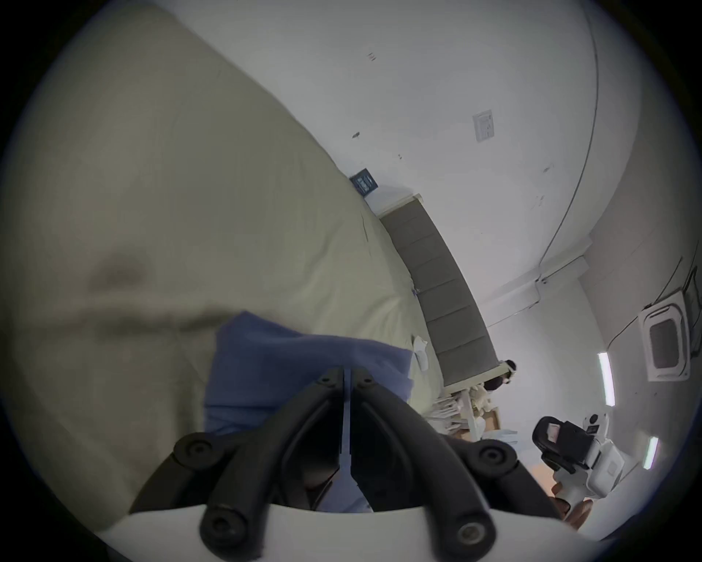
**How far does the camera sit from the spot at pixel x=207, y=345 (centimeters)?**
Maybe 12.9 cm.

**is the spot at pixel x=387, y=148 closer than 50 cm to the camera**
No

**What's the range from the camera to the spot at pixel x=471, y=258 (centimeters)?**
It's roughly 243.9 cm from the lens.

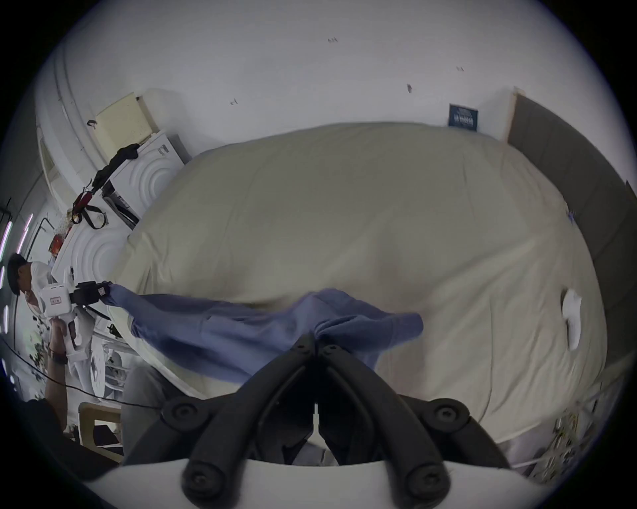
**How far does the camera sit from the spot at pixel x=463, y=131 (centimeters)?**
Maybe 61.7 cm.

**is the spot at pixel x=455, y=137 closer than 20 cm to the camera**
No

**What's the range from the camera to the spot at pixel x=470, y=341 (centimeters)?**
It's roughly 21.4 cm from the lens.

